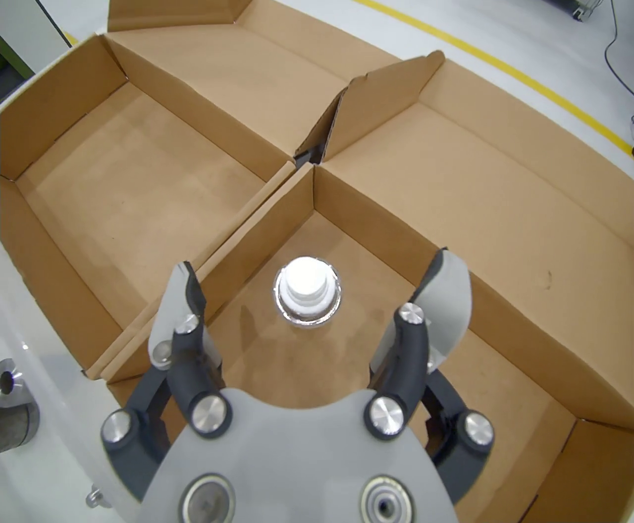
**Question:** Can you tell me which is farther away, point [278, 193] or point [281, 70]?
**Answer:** point [281, 70]

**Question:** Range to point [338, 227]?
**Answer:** 0.238 metres

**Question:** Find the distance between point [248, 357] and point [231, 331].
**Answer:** 0.028 metres

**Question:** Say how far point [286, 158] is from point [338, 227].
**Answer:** 0.084 metres

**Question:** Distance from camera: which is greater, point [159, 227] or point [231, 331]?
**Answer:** point [159, 227]

